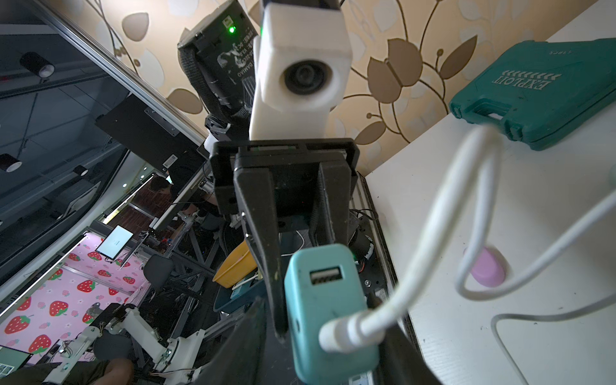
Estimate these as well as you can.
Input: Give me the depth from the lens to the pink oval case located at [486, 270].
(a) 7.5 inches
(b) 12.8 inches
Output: b
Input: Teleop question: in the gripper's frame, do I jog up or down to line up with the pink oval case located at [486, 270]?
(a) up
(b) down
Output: b
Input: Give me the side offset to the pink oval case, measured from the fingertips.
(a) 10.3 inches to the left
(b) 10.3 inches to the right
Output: b
